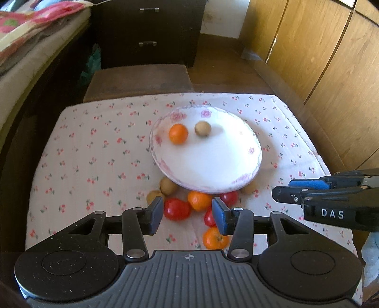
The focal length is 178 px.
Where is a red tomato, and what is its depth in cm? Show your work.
Location: (176, 209)
Opposite edges: (176, 221), (179, 199)
Size in the image = √((179 - 176)² + (221 - 199)²) = 22 px
True size ≈ 2.9 cm
Depth = focal length × true size / size in the image = 178 × 2.9 / 22 = 23.5 cm
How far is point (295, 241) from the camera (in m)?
0.06
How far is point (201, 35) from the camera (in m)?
1.08
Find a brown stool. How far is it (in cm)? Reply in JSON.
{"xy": [139, 78], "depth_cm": 41.9}
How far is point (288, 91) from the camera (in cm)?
82.1
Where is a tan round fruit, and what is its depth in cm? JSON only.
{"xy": [203, 128], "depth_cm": 30.6}
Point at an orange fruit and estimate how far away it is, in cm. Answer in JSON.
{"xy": [178, 133], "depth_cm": 28.8}
